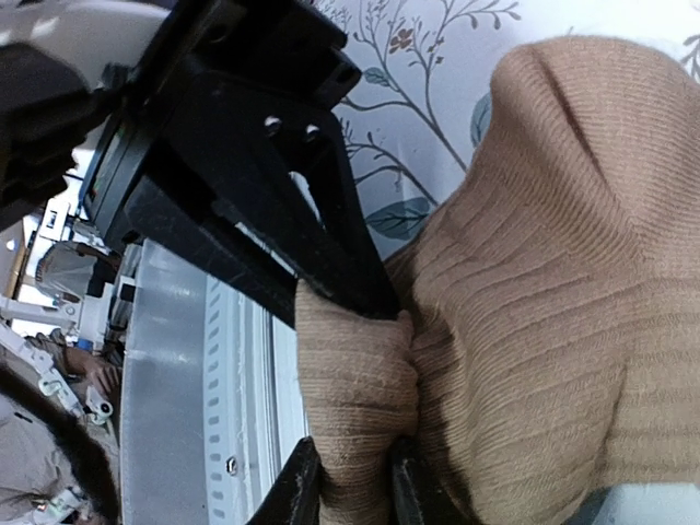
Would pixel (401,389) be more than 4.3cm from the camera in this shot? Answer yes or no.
yes
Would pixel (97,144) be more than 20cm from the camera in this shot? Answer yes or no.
no
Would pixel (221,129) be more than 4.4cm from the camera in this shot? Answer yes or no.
yes
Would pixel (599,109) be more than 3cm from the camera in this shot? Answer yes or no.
yes
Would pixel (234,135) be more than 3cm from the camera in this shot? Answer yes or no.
yes
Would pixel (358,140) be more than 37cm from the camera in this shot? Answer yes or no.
no
